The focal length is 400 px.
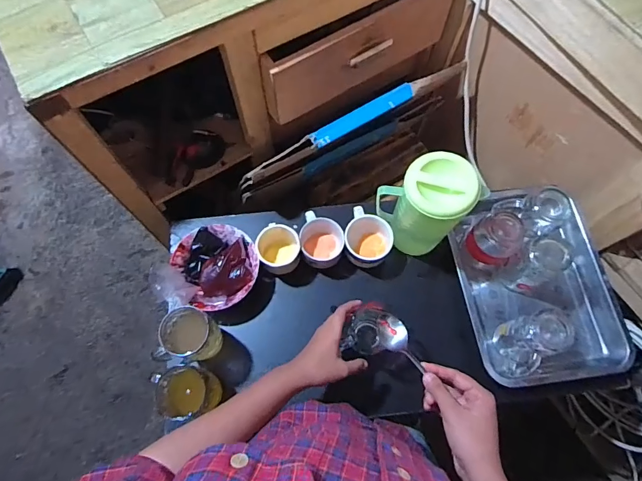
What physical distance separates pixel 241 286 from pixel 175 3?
1.503 ft

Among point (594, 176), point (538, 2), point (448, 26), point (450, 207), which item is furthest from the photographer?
point (448, 26)

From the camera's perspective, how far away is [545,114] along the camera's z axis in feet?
2.688

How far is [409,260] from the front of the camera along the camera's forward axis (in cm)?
77.4

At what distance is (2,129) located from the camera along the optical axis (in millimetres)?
1767

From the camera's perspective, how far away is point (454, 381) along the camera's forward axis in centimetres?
47.9

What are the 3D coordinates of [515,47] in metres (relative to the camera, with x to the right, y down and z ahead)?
(0.394, -0.389, 0.800)

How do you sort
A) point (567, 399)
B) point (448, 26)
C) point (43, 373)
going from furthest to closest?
point (43, 373) → point (567, 399) → point (448, 26)

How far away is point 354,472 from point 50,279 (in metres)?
1.685

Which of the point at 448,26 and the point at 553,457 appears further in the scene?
the point at 553,457

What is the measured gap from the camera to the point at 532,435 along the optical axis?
157.6 centimetres

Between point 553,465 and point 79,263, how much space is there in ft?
6.590

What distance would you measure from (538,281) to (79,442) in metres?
1.508

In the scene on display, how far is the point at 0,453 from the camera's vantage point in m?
1.383

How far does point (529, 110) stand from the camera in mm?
839

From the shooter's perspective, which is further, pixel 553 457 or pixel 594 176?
pixel 553 457

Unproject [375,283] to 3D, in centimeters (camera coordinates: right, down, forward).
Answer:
(10.3, 8.2, 75.5)

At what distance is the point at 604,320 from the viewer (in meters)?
0.717

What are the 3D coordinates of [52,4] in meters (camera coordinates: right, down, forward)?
(-0.398, -0.349, 0.587)

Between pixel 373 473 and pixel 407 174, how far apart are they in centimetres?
41.9

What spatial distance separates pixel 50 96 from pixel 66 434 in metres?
1.327

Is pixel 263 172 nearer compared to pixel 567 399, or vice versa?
pixel 263 172

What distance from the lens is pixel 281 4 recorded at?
625 mm
